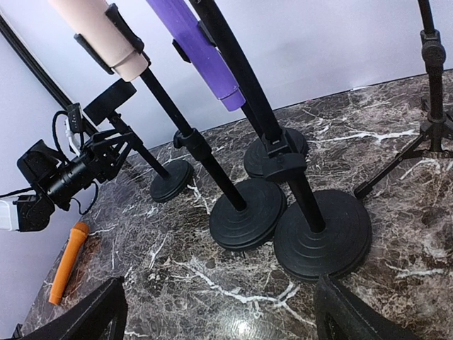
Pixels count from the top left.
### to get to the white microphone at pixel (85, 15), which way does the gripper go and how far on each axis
0.09 m to the left, 0.13 m up, 0.09 m forward

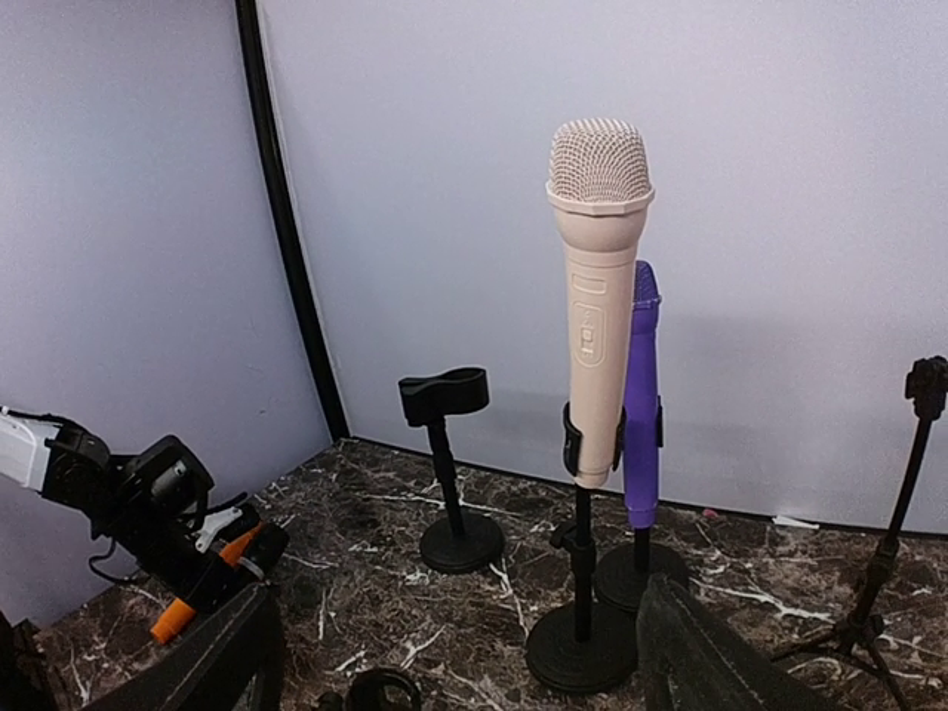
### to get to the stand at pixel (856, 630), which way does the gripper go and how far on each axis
0.34 m to the right, 0.25 m down, 0.11 m forward

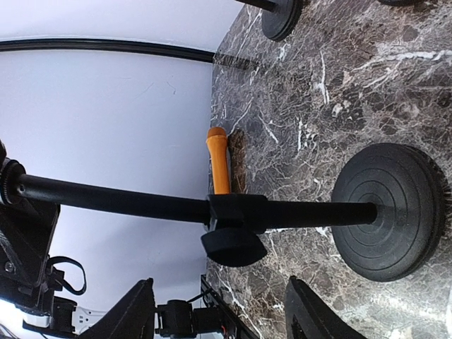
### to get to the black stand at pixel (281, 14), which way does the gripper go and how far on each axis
0.09 m to the right, 0.17 m up, 0.31 m forward

